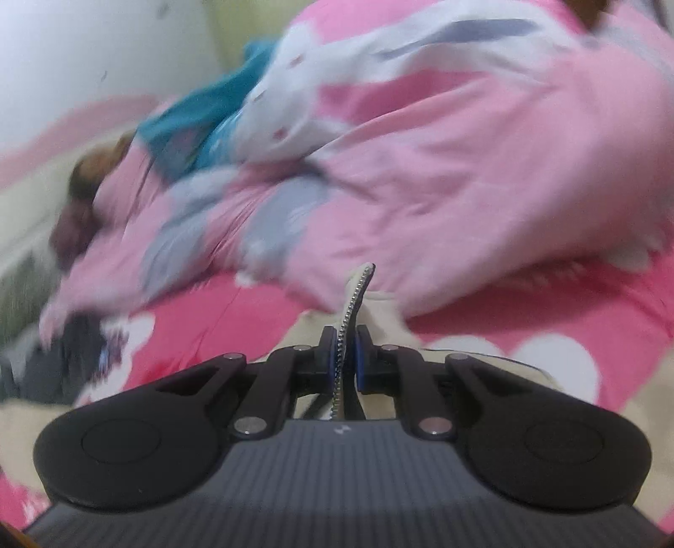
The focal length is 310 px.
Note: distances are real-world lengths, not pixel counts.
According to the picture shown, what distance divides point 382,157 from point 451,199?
0.427ft

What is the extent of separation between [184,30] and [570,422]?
2298mm

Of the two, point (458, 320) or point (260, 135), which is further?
point (260, 135)

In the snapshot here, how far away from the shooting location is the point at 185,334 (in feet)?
1.45

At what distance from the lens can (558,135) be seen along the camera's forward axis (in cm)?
21.9

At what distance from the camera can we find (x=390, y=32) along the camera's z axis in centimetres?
39.2

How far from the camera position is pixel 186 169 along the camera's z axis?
65.0cm

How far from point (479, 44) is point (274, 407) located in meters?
0.47

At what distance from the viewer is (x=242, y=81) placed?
0.55 meters

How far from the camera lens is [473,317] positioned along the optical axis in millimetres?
323

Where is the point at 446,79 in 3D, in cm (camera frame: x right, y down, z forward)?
(14.4, -25.5, 36.6)

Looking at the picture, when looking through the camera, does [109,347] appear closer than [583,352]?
No

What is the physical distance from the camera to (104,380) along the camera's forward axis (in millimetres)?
385

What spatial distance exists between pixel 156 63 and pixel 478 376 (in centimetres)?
196.3

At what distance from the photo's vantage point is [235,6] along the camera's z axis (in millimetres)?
1460

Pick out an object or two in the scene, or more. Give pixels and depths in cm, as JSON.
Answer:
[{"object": "bed", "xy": [236, 316], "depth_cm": 44.8}]

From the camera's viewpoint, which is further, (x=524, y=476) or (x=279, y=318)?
(x=279, y=318)

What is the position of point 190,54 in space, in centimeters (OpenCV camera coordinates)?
(-96.1, -132.3, 149.4)
